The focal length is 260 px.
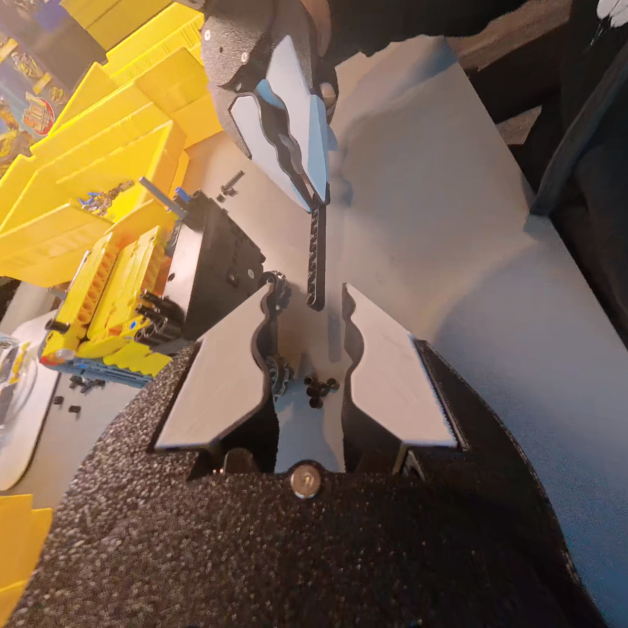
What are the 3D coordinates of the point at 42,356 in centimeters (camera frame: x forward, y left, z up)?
(14.6, 15.1, -2.3)

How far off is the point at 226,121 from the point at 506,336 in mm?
253

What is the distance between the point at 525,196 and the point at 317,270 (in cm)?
16.4

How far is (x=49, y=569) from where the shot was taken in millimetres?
44

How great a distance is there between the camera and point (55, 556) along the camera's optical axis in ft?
0.148

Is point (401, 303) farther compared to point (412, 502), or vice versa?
point (401, 303)

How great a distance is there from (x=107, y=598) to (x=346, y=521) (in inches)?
1.46

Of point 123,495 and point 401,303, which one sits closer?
point 123,495

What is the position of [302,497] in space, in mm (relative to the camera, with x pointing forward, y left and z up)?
(50, 2, -35)

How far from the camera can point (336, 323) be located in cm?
21.0

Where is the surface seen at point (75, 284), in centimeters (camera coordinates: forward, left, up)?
(17.3, 15.6, 1.9)

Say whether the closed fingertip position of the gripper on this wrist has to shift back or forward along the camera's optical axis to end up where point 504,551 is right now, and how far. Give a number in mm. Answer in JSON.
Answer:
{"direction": "back", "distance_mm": 109}

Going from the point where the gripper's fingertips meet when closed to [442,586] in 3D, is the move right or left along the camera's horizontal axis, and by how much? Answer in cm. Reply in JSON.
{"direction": "right", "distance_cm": 1.9}

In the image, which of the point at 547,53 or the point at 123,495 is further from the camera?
the point at 547,53

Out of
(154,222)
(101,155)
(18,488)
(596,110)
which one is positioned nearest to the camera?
(596,110)

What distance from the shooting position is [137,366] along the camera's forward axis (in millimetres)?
170

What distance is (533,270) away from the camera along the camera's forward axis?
0.169m

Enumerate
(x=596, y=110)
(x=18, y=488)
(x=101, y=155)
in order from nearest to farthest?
(x=596, y=110) < (x=18, y=488) < (x=101, y=155)

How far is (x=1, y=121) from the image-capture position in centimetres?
43.1

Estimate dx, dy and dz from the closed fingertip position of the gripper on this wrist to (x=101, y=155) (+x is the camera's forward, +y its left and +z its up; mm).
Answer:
(270, 340, 240)

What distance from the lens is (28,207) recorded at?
0.431 m

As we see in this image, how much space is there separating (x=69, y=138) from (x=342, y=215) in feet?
1.519

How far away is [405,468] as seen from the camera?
6.6 cm

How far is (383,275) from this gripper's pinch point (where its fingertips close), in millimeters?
81

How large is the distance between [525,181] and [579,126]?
0.058 meters

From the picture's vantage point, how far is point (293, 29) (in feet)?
0.539

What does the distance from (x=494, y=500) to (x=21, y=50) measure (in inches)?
31.51
